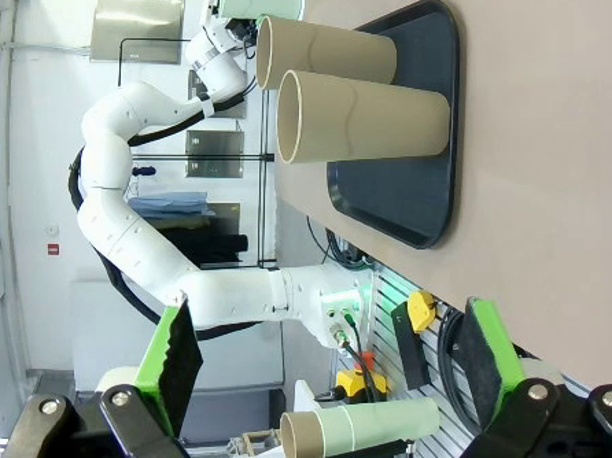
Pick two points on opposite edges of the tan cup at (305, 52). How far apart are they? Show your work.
True size ≈ 16.8 cm
Edges: (257, 52), (395, 52)
Apparent size = 395 - 257 = 138 px
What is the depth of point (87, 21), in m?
4.000
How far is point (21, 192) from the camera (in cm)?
389.8
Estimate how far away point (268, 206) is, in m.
4.492
